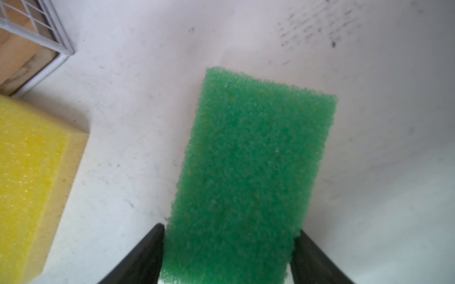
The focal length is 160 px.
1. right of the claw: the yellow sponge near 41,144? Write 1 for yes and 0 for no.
0
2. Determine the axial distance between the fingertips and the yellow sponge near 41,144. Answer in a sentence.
Depth-wise, along the approach, the yellow sponge near 41,144 lies in front of the fingers by 2.9 cm.
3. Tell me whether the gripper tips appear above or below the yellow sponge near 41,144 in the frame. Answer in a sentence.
The gripper tips appear below the yellow sponge near 41,144 in the frame.
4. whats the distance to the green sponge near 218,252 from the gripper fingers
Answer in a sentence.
The distance from the fingertips to the green sponge near 218,252 is 1.9 cm.
